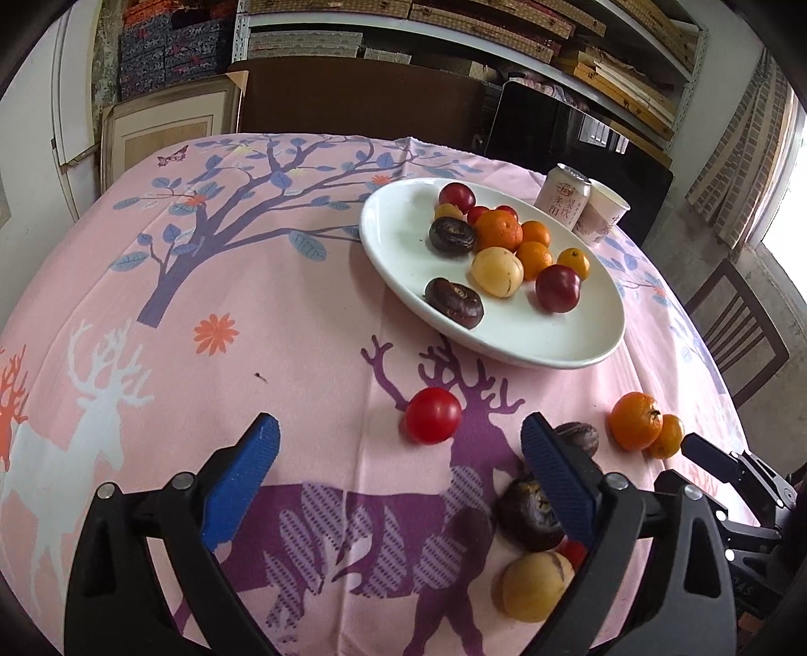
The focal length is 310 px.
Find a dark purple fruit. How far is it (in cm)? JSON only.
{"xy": [458, 302], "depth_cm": 19.5}
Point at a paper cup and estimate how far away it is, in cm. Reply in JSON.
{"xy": [603, 210], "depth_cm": 33.0}
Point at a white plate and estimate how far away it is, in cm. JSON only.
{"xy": [517, 333], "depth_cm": 22.4}
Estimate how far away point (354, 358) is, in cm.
18.9
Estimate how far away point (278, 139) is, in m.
0.394
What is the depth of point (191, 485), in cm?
6.4
